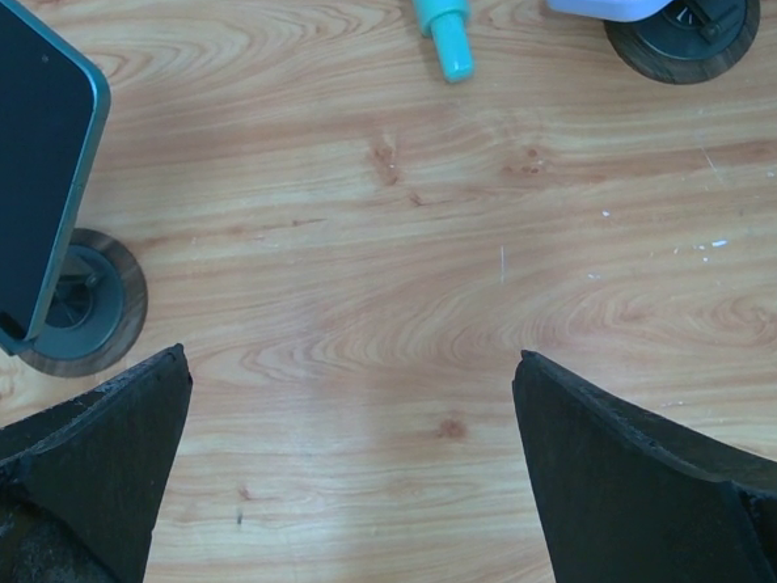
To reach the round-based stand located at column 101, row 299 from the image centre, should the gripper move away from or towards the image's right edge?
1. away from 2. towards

1. away from

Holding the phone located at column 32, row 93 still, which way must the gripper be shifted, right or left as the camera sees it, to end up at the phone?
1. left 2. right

1. left

